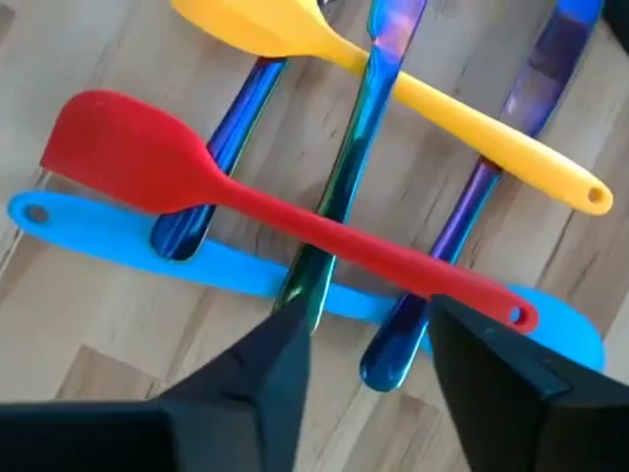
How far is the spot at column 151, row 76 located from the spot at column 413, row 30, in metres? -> ~0.115 metres
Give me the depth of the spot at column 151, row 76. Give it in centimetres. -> Somewhere near 19.2 centimetres.
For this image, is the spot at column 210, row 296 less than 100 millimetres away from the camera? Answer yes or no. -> no
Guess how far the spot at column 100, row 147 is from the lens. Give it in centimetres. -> About 16.8 centimetres from the camera.
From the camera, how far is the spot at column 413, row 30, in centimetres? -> The spot at column 413, row 30 sits about 16.4 centimetres away.
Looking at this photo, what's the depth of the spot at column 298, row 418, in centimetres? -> It's about 8.9 centimetres away.
